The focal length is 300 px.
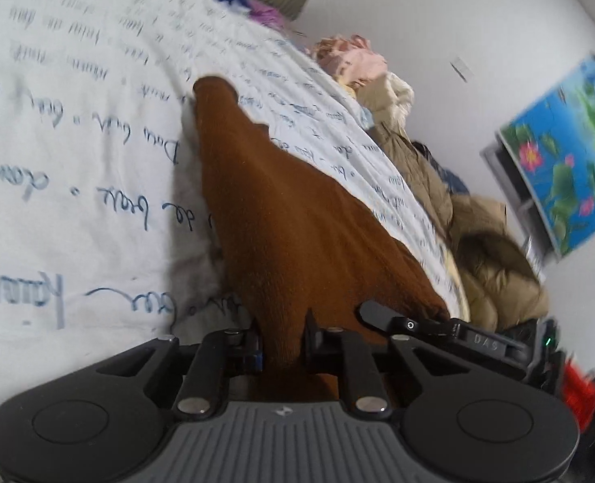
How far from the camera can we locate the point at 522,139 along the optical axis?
1.708 metres

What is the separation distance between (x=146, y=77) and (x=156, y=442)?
294 mm

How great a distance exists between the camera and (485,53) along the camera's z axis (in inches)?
61.97

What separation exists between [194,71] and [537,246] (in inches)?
106.22

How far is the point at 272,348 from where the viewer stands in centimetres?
11.3

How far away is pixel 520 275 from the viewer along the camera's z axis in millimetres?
572

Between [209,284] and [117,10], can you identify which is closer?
[209,284]

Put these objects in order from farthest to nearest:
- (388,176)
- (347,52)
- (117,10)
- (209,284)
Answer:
(347,52)
(388,176)
(117,10)
(209,284)

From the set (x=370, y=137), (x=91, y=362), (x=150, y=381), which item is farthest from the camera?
(x=370, y=137)

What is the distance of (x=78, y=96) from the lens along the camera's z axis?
0.161 m

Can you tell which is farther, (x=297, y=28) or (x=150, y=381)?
(x=297, y=28)

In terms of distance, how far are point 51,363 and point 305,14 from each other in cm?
264.8

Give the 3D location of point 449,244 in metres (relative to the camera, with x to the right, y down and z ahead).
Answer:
(0.350, 0.006, 0.633)

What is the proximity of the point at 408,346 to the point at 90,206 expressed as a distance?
0.167 m

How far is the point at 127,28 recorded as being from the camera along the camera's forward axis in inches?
9.54

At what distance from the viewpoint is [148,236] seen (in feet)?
0.525

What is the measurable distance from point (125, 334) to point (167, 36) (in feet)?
1.185

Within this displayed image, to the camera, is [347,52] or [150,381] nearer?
[150,381]

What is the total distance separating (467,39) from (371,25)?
733mm

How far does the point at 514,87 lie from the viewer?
5.184ft

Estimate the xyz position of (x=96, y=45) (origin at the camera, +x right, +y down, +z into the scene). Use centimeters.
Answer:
(-19.0, -19.0, 19.6)

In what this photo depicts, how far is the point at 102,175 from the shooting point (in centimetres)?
15.4

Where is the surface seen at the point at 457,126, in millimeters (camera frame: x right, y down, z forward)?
(1197, -851, 1911)
